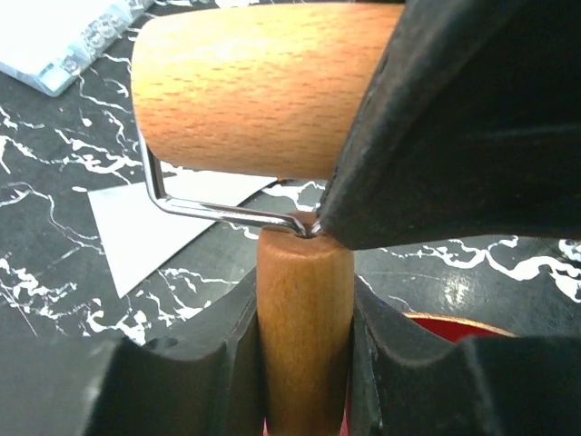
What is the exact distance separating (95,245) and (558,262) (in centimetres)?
31.2

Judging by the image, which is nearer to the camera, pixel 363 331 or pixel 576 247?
pixel 363 331

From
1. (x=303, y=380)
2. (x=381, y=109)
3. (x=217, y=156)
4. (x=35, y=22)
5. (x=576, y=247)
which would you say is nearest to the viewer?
(x=381, y=109)

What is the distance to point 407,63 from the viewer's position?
3.9cm

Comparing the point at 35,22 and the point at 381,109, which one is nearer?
the point at 381,109

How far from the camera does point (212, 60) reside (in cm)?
6.2

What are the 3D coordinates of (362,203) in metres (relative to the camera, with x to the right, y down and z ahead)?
(0.011, -0.002, 0.061)

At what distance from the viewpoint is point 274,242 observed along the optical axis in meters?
0.083

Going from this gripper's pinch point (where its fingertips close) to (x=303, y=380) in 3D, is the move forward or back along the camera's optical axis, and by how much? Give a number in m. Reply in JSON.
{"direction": "back", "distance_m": 0.060}

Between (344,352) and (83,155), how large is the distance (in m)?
0.277

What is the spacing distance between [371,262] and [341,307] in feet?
0.580

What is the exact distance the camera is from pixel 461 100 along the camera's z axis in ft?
0.132

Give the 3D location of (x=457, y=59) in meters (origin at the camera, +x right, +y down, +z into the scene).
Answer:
(0.015, -0.015, 0.035)

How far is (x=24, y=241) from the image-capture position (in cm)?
27.2

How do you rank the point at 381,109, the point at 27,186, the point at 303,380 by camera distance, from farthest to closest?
1. the point at 27,186
2. the point at 303,380
3. the point at 381,109

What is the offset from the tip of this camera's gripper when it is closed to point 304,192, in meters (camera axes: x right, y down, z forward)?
(0.005, -0.038, 0.132)

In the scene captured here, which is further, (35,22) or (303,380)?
(35,22)

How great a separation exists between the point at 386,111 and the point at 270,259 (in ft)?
0.149

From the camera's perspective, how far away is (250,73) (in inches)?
2.41

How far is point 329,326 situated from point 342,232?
0.026 meters

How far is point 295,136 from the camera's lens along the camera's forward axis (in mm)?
63

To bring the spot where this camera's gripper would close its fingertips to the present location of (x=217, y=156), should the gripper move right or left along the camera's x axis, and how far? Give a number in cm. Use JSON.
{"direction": "left", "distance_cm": 1.8}

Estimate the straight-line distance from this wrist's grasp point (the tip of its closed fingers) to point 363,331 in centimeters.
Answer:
6.8

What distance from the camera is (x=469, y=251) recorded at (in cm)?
25.8

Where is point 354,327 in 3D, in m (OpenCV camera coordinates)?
(0.015, 0.025, 0.089)

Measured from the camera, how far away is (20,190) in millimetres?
288

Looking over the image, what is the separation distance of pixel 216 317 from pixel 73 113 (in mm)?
292
